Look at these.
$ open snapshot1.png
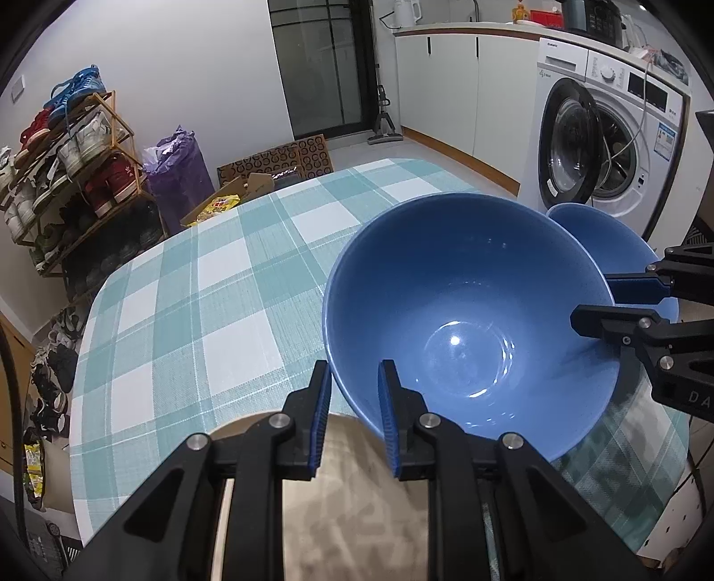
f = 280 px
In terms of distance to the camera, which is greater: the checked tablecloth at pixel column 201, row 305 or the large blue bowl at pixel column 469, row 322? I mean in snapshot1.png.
the checked tablecloth
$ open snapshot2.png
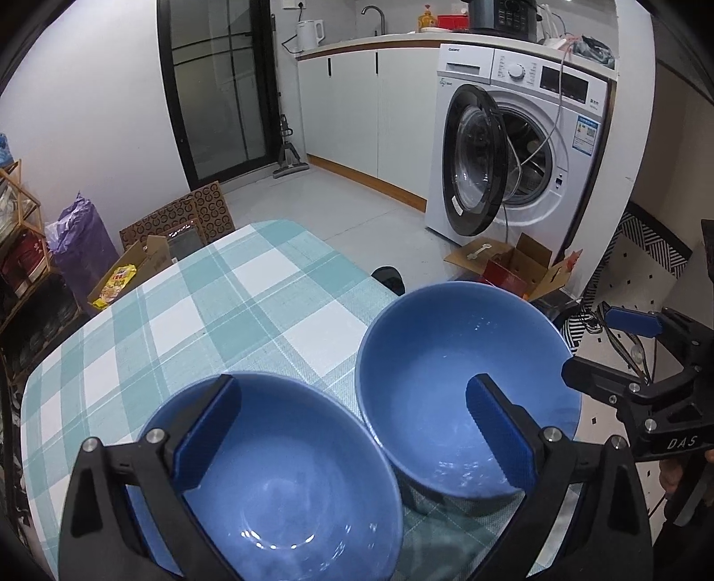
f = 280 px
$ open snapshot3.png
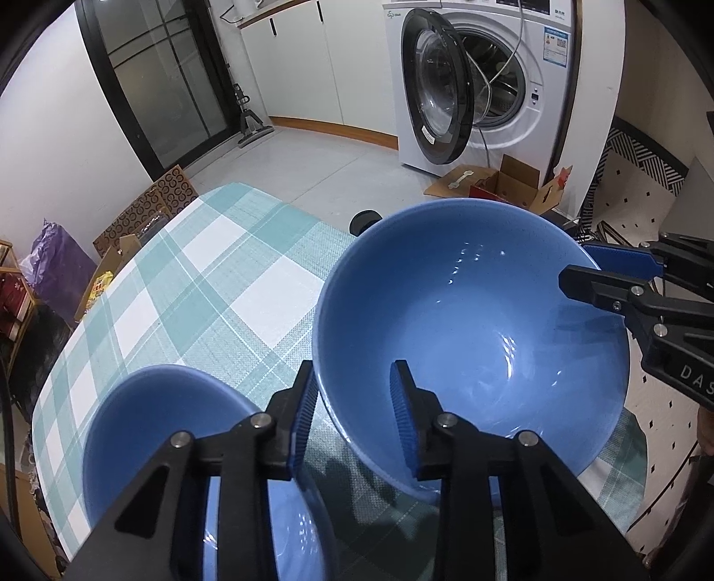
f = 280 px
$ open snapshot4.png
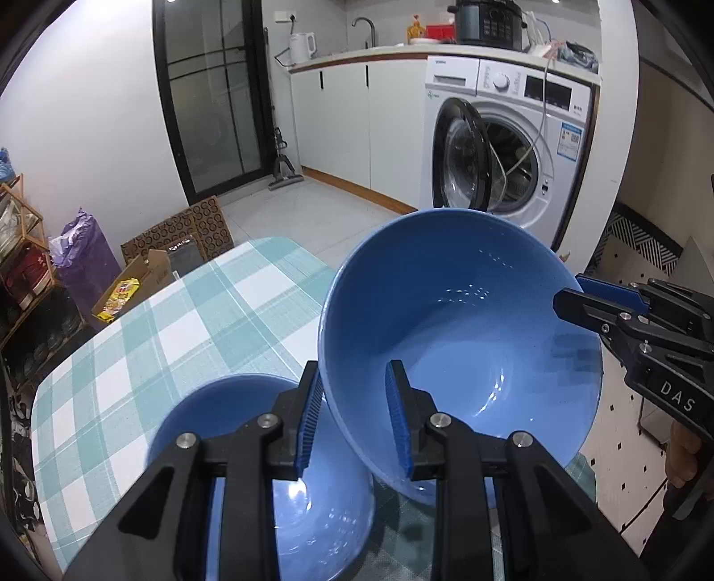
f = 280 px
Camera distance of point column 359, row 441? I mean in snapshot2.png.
0.132 m
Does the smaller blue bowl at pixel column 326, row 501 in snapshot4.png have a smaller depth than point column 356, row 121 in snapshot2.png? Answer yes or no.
yes
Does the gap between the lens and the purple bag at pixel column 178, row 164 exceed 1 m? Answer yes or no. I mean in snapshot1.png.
no
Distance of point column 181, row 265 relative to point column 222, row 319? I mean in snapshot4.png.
0.810 m
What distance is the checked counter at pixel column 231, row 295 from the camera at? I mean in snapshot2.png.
0.342 m
